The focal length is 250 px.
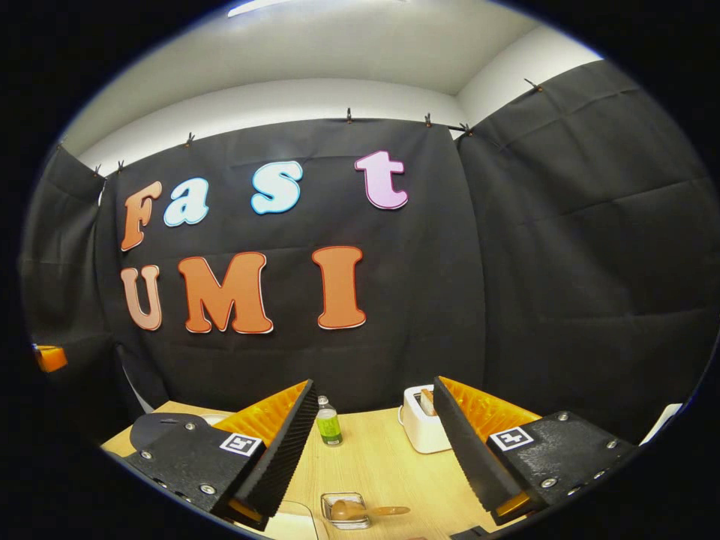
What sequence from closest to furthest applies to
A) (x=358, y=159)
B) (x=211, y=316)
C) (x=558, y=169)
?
(x=558, y=169), (x=211, y=316), (x=358, y=159)

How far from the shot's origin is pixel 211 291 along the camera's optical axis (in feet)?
2.50

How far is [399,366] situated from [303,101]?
1518 millimetres

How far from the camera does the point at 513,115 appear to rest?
2.083 feet

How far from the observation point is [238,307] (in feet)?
2.54

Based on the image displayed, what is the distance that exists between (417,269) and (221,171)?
923mm

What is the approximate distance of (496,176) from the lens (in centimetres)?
80.7

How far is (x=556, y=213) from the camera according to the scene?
1.847 feet

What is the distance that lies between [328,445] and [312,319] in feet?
1.61

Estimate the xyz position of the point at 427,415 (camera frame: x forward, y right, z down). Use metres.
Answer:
(0.456, 0.157, 0.391)

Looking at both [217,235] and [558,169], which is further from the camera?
[217,235]

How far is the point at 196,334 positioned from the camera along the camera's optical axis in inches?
29.38

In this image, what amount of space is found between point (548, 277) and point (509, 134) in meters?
0.67

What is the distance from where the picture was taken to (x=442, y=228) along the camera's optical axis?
89.3 centimetres

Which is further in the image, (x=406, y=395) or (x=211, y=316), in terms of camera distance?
(x=211, y=316)

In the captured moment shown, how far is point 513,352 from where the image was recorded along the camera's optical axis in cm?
70.3

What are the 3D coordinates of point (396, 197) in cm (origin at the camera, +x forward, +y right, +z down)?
(87.9, 13.8, -31.7)

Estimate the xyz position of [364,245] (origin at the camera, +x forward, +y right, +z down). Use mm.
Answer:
(852, 15, -99)

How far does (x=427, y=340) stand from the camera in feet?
2.79

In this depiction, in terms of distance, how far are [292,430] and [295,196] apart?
0.87 metres

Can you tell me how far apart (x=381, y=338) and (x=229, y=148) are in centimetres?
110.6

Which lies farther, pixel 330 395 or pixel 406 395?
pixel 330 395

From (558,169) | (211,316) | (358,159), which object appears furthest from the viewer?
(358,159)
